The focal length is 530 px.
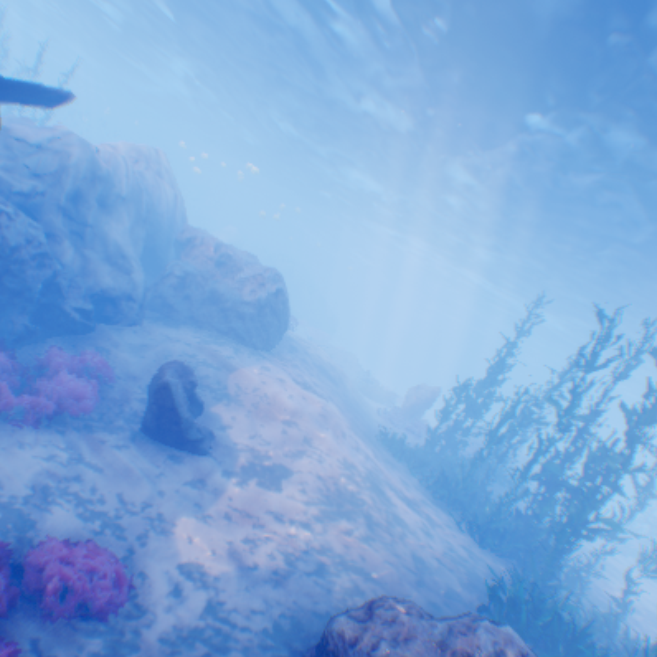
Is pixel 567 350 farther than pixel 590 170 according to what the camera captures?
Yes

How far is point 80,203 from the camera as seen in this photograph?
15207 millimetres

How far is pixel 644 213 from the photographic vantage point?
2209 cm

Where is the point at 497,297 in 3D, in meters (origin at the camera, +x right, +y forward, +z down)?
(15.34, 51.55, -2.66)

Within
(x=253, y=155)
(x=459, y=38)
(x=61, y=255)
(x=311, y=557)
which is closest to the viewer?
(x=311, y=557)

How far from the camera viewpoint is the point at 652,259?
25.7 m

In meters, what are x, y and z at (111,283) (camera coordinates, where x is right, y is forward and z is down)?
(-6.44, 14.96, -1.31)

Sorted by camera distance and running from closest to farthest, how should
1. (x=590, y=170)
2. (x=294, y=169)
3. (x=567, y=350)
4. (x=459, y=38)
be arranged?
(x=459, y=38)
(x=590, y=170)
(x=294, y=169)
(x=567, y=350)

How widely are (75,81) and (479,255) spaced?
2291 inches

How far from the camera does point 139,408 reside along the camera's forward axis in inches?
487

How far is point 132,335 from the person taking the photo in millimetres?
15013

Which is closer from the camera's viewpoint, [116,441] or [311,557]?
[311,557]

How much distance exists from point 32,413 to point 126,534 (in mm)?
3549

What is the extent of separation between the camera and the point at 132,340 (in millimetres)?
14803

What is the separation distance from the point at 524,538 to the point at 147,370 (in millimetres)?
10941

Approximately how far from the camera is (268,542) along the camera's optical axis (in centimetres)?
930

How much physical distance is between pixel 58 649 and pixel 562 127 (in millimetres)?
20493

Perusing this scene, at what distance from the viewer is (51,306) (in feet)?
44.3

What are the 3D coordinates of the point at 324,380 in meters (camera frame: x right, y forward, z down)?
(-0.29, 20.81, 2.10)

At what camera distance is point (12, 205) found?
40.1 ft

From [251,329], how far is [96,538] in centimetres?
1081

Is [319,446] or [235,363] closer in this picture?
[319,446]

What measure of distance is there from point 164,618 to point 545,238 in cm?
2824
